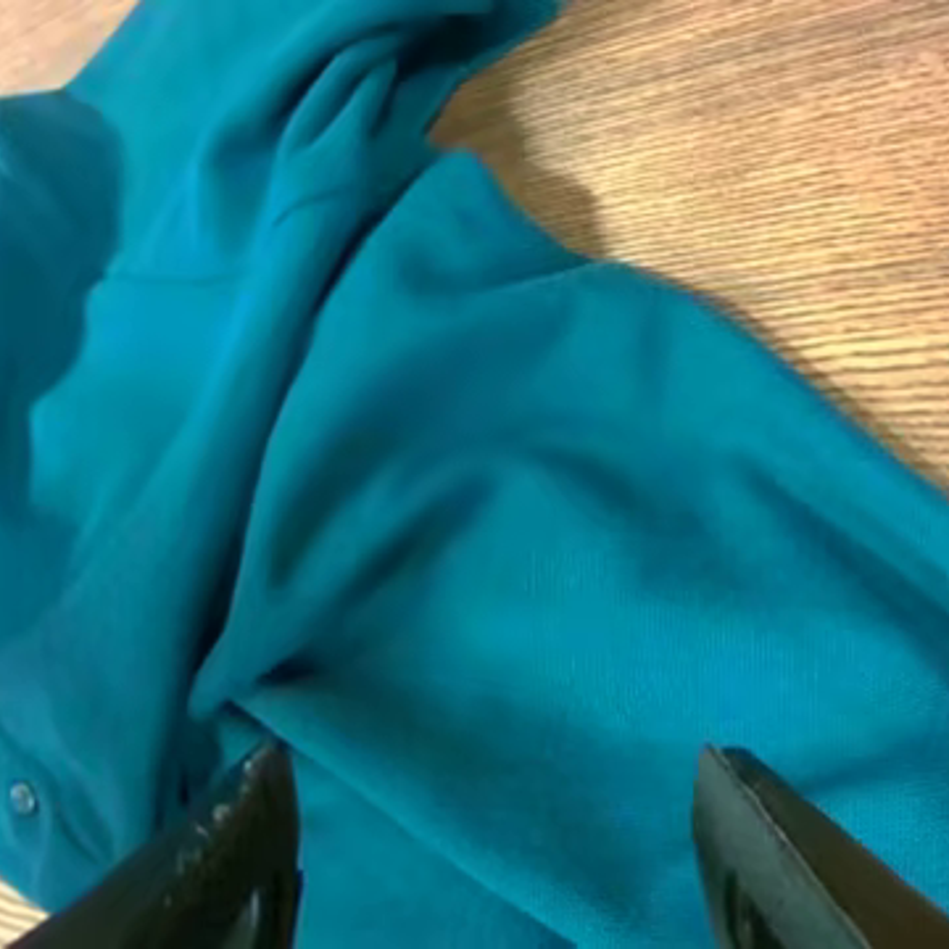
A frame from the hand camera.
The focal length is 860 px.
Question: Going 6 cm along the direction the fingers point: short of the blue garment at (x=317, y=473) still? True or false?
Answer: true

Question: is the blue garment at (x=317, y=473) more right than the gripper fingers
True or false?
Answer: false

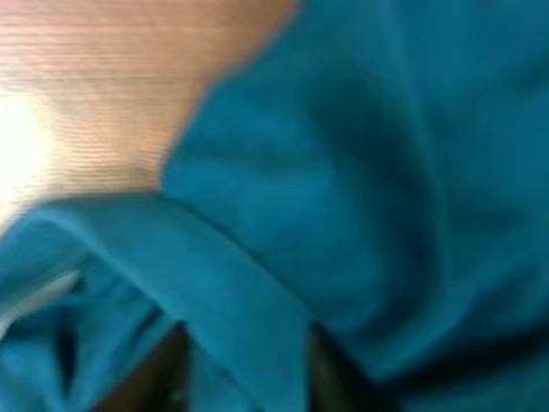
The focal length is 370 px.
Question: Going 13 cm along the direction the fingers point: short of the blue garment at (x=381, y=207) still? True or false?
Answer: false

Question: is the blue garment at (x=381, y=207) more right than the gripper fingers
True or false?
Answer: true

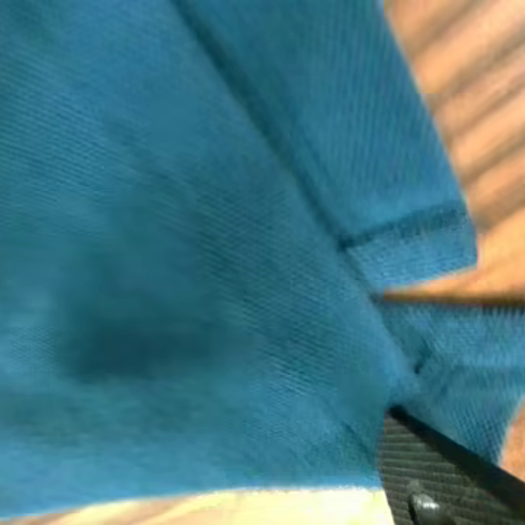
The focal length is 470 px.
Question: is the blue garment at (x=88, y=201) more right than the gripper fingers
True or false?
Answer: false

